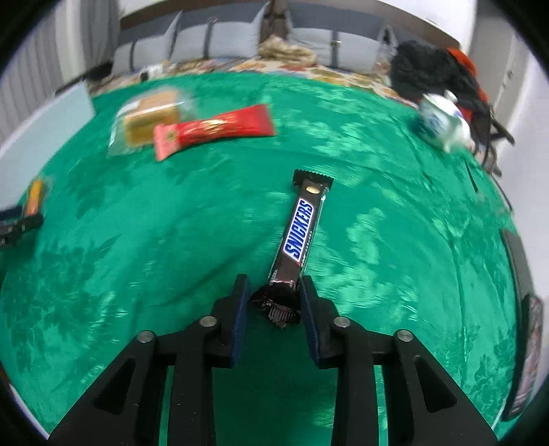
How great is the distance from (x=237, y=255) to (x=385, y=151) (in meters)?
0.225

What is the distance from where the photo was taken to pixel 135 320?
4.15 inches

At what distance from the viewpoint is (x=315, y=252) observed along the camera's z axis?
0.468 ft

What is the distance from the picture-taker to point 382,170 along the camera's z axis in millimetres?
204

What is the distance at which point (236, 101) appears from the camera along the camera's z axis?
295 mm

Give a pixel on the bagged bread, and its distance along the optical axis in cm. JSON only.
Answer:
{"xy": [151, 117], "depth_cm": 18.5}

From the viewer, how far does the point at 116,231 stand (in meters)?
0.144

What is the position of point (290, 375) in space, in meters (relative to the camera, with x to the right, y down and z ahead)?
(0.010, 0.082, 0.096)

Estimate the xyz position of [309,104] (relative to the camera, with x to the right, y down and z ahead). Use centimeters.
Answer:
(6.2, -20.1, 29.9)

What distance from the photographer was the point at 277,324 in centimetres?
11.2

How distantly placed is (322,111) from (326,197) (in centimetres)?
19.1

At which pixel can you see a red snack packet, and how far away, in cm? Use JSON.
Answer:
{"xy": [213, 132], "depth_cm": 20.5}

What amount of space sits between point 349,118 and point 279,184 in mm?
197

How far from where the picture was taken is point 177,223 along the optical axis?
0.151 m

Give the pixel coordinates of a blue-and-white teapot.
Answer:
(443,124)

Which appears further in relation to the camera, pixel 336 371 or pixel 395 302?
pixel 395 302

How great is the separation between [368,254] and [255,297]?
0.087 m

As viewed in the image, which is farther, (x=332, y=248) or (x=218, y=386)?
(x=332, y=248)

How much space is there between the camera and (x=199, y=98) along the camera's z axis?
1.006 ft

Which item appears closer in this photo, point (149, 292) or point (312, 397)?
point (312, 397)
